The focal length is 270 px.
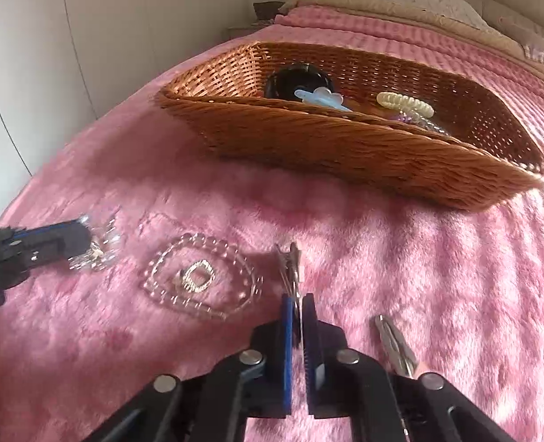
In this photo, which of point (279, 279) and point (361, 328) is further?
point (279, 279)

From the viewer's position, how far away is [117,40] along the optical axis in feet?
2.632

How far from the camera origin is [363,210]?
0.565 feet

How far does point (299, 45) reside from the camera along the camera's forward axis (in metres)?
0.264

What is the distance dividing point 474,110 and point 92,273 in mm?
368

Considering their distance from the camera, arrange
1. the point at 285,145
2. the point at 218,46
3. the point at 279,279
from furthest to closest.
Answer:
the point at 218,46 > the point at 285,145 > the point at 279,279

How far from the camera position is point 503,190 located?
0.124m

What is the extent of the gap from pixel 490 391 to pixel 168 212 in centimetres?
22.5

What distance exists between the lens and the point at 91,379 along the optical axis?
0.349 ft

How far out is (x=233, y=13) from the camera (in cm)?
140.3

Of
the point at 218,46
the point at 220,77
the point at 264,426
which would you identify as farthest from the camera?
the point at 218,46

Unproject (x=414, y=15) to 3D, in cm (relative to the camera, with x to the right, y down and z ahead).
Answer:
(49.7, -77.7, 69.5)

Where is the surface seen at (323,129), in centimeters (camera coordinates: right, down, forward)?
(2.8, -5.1, 14.5)

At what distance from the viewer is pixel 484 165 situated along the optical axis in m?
0.115

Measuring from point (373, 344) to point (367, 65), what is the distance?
27.1 cm

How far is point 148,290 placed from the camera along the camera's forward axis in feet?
0.467

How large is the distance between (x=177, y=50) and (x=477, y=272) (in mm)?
1507

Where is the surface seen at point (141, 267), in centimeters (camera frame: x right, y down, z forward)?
(-8.0, 2.7, 15.2)

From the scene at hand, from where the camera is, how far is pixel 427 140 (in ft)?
0.397

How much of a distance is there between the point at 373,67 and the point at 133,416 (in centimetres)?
32.7

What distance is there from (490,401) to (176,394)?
0.145 m

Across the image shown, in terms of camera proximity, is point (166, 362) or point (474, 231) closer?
point (166, 362)

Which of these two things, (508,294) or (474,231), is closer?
(508,294)
